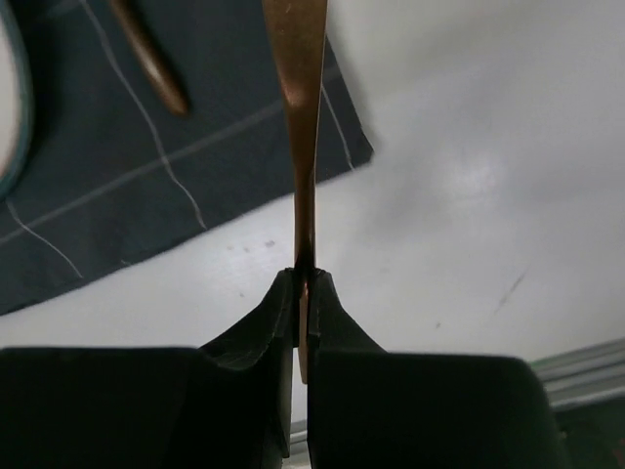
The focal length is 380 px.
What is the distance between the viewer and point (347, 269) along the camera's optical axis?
0.836ft

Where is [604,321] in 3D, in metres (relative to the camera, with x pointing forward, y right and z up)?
(0.268, 0.201, -0.064)

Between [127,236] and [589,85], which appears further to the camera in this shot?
[127,236]

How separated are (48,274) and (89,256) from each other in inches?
1.34

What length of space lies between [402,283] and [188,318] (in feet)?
0.51

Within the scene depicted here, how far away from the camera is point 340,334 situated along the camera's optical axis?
3.39 inches

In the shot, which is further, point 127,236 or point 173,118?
point 127,236

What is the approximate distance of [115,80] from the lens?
198 mm

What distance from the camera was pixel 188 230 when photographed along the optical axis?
23.2cm

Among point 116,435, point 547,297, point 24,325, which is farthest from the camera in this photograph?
point 24,325

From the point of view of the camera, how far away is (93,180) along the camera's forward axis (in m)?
0.22

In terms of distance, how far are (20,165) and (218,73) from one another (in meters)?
0.12

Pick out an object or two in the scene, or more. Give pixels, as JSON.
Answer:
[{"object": "thin copper utensil", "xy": [298, 78]}]

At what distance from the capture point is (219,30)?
187 millimetres

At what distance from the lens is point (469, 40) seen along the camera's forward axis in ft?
0.62

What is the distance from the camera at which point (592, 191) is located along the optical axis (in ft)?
0.74

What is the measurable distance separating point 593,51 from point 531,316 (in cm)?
16.9

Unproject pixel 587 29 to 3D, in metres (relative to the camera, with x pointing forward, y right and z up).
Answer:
(0.187, 0.131, 0.099)
